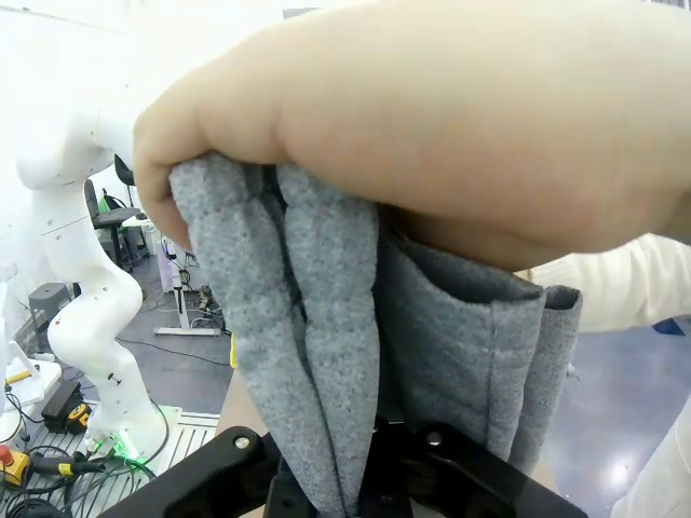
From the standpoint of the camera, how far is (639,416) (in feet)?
5.315

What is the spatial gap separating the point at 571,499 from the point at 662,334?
6.080 ft

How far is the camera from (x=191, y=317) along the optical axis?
259.5 centimetres

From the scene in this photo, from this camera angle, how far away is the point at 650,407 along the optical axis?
5.429 feet

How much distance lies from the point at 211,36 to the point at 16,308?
9.854 ft

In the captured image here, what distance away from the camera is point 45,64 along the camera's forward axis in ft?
6.782

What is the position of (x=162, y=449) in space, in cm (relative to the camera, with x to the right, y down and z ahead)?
(-41.2, 40.4, 76.0)

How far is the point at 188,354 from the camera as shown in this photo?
229.3 centimetres

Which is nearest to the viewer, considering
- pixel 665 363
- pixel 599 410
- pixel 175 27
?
pixel 599 410

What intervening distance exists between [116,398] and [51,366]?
1.451 ft

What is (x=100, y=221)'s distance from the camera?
237.4cm

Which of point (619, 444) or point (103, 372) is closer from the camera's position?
point (103, 372)

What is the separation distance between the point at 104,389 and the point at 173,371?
1618 millimetres

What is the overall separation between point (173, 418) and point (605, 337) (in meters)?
2.707

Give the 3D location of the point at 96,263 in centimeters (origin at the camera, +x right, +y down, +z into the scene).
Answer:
(-46.9, -1.4, 64.1)

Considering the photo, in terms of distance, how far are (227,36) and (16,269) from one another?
282.7 cm

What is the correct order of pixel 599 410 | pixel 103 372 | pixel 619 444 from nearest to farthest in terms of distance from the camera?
pixel 103 372 → pixel 619 444 → pixel 599 410

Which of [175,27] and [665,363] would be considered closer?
[665,363]

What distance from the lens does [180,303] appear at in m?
2.384

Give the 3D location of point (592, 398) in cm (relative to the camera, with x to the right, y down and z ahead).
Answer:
(138.8, 71.4, 181.3)

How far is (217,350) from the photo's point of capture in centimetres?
235.4

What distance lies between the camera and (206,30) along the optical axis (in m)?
3.199
